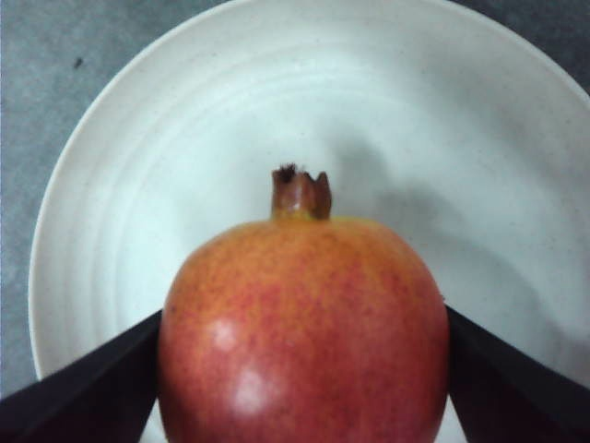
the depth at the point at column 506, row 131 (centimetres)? 13.9 cm
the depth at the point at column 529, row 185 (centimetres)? 13.7 cm
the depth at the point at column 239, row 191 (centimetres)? 16.0 cm
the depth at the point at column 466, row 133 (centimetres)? 14.2 cm
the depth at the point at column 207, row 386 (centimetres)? 8.1 cm
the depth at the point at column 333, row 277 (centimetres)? 8.6 cm
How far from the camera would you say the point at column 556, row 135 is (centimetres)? 13.5 cm
